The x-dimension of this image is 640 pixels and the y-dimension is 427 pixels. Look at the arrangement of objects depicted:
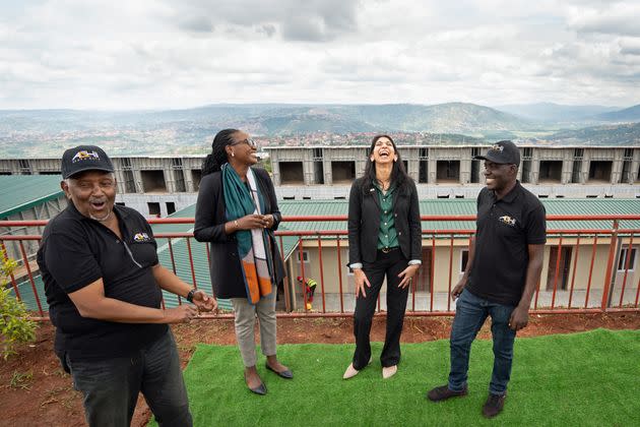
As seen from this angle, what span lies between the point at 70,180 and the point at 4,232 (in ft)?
50.4

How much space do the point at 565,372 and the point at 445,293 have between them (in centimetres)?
1383

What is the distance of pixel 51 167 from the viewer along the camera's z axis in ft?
115

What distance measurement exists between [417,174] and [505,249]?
31.0m

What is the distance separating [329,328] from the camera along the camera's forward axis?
4.36 meters

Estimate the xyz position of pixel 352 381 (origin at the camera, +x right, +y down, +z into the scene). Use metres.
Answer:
(0.30, 1.59, 3.35)

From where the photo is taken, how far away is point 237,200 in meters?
2.72

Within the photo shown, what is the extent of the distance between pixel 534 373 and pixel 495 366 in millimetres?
845

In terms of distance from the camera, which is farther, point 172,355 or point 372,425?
point 372,425

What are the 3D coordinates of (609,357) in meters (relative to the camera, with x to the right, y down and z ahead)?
(2.87, 1.43, 3.52)

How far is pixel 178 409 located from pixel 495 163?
2684 mm

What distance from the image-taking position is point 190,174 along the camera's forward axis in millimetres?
33344

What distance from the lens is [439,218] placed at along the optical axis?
409 cm

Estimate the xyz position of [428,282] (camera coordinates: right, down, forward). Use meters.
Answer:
(5.04, 3.20, 16.55)

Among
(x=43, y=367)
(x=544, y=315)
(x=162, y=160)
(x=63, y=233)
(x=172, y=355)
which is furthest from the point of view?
(x=162, y=160)

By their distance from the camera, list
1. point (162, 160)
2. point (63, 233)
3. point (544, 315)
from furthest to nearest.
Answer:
point (162, 160) → point (544, 315) → point (63, 233)

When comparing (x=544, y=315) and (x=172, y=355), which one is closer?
(x=172, y=355)

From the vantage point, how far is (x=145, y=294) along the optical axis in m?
2.03

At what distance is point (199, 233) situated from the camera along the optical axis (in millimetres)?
2676

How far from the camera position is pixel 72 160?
1.77m

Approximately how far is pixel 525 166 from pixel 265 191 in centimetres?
3538

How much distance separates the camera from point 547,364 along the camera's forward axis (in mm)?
3488

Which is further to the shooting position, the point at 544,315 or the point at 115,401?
the point at 544,315
